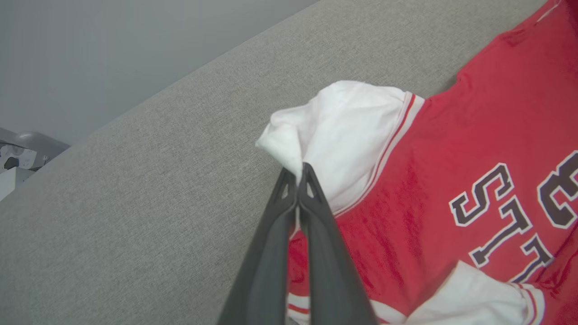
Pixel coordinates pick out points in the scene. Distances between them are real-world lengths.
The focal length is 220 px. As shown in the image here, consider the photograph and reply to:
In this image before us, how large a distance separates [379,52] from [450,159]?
136 mm

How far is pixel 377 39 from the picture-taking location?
25.1 cm

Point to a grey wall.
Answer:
(113, 45)

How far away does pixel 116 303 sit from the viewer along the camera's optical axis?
17.6 centimetres

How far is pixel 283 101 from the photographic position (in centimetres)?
22.9

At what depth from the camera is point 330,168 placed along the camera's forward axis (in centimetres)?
12.8

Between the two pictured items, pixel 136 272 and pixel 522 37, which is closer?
pixel 136 272

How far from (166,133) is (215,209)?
0.103m

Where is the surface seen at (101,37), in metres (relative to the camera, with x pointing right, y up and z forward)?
(-0.307, 0.194, 0.349)

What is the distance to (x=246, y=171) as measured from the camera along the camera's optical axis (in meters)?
0.204

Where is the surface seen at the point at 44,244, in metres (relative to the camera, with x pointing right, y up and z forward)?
(-0.240, -0.090, 0.203)

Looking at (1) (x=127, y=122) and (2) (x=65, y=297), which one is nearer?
(2) (x=65, y=297)

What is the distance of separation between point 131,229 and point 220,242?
8.7 cm

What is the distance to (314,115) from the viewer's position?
0.128 m

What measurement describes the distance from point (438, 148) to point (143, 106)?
1.065 feet

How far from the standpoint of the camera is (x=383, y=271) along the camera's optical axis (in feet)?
0.545

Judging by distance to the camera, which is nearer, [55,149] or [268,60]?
[268,60]

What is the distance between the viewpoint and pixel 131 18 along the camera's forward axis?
1.149ft
